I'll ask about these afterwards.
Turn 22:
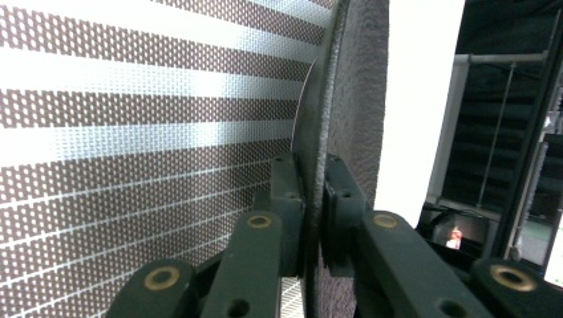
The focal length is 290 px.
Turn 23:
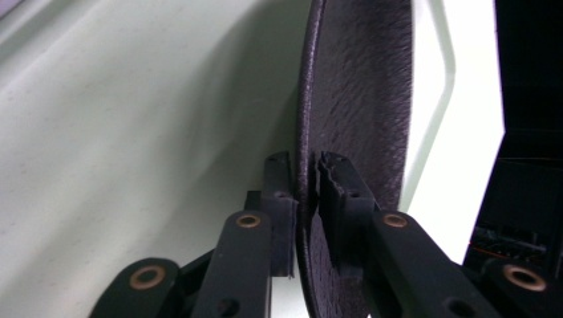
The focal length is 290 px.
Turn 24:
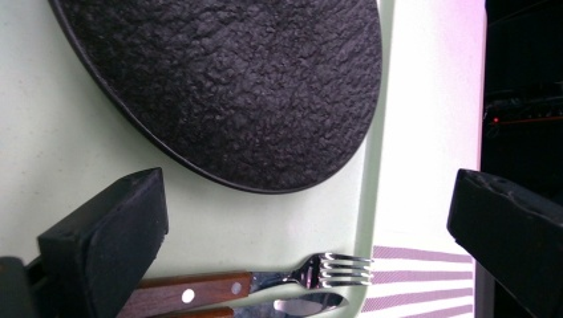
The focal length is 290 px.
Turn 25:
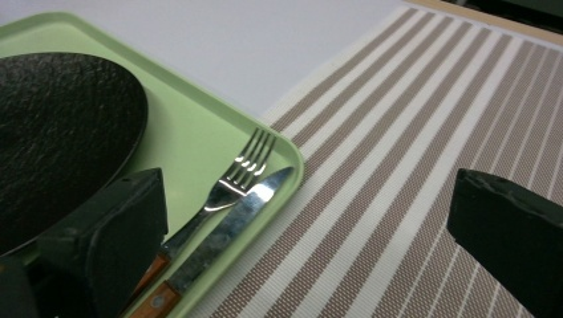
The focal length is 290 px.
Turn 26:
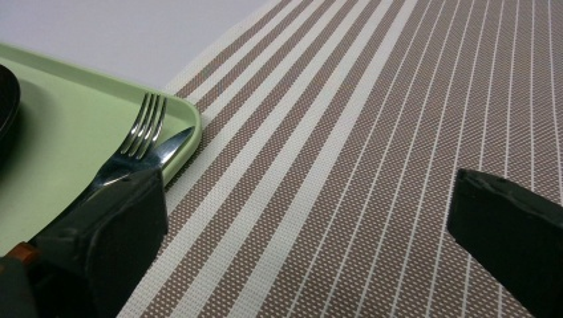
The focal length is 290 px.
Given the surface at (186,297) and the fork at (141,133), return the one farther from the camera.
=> fork at (141,133)
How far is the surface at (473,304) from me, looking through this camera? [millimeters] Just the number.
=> 120
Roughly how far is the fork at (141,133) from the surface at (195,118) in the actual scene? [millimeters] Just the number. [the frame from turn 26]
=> 36
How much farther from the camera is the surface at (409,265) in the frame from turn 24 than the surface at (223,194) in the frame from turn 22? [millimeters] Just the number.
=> 146
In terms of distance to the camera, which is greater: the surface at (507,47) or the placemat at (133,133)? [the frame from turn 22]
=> surface at (507,47)
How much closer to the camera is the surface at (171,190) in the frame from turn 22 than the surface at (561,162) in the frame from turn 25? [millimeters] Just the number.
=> 100
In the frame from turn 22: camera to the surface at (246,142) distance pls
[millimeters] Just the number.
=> 151
